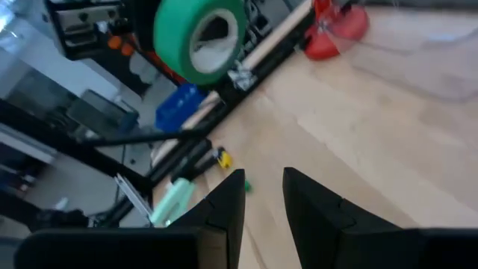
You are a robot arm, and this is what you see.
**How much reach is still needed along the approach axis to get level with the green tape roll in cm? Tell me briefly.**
7.3 centimetres along the approach axis.

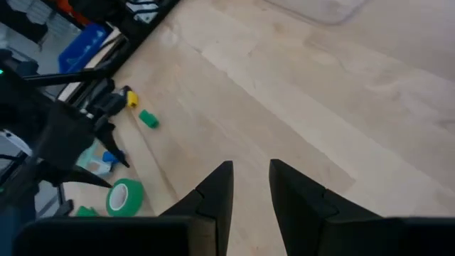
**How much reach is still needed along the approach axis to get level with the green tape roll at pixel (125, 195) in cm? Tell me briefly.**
22.2 centimetres along the approach axis.

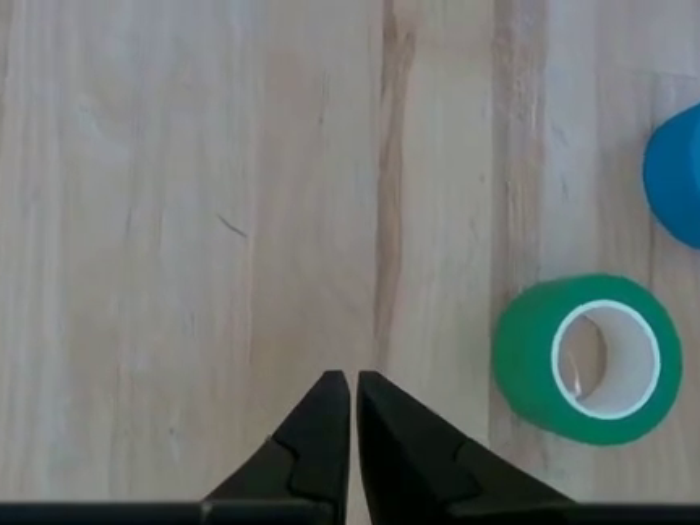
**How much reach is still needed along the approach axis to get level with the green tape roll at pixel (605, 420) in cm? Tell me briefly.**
6.2 centimetres along the approach axis.

